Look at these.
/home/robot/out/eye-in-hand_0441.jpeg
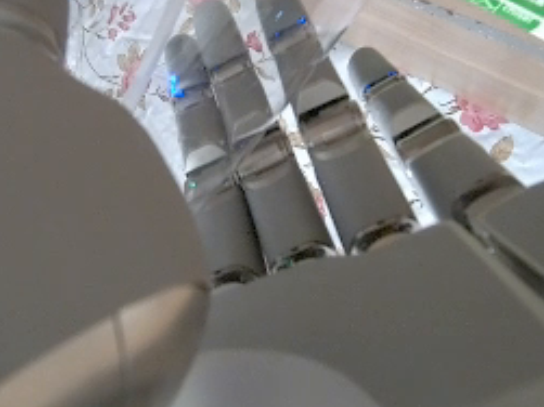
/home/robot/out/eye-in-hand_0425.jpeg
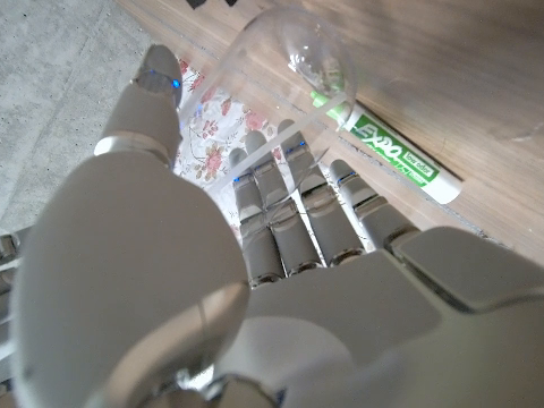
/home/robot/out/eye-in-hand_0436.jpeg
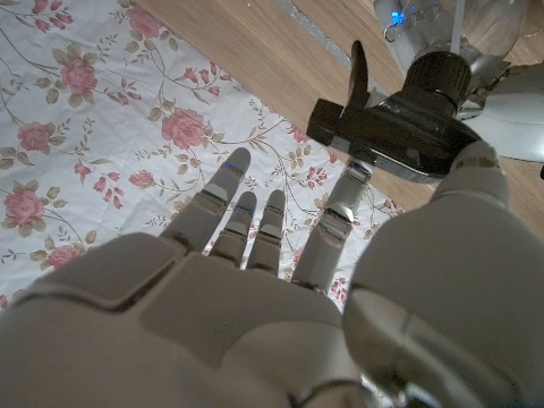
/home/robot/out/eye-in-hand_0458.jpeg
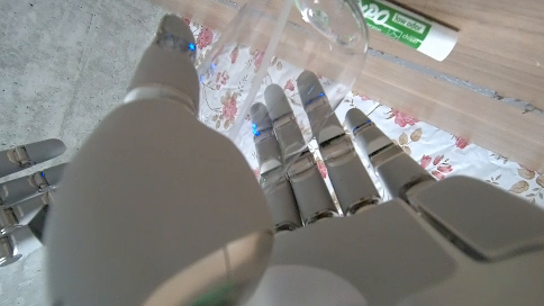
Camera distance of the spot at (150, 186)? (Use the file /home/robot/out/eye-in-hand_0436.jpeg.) around 53.9 centimetres
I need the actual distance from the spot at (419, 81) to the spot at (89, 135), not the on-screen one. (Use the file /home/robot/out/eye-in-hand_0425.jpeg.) around 89.7 centimetres
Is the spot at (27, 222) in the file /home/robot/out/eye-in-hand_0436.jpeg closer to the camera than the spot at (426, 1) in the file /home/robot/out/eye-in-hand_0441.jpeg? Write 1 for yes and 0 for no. 0
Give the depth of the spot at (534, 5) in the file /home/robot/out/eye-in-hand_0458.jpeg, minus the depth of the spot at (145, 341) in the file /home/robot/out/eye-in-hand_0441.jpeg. 7.4 centimetres
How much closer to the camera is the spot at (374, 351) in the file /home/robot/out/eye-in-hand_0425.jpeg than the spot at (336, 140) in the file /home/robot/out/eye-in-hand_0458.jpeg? 7.8 centimetres
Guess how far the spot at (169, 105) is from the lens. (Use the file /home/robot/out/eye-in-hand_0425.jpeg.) around 8.5 centimetres
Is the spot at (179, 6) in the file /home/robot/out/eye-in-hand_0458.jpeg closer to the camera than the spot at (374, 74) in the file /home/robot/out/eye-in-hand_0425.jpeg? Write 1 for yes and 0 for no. 0
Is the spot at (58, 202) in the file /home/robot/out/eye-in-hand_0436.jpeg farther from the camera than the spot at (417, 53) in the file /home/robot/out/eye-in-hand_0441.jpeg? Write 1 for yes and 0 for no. 1
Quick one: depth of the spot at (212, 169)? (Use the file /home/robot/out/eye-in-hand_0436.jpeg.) around 57.2 centimetres
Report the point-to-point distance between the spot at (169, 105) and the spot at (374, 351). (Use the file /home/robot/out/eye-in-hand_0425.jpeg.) around 8.7 centimetres
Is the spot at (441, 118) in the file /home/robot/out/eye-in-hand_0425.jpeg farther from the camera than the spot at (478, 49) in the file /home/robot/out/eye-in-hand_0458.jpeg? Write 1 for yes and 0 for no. 0
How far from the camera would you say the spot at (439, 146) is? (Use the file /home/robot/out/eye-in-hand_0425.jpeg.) around 16.2 centimetres
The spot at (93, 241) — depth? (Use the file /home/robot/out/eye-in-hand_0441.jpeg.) around 4.8 centimetres
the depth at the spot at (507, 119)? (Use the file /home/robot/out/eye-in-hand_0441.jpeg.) around 50.2 centimetres
